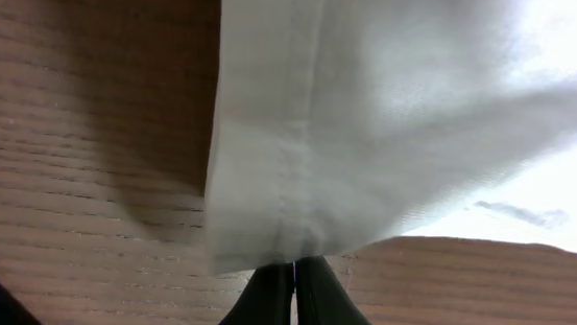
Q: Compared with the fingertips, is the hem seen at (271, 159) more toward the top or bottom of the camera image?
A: Top
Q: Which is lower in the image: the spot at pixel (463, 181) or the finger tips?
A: The finger tips
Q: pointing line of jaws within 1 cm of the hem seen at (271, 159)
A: No
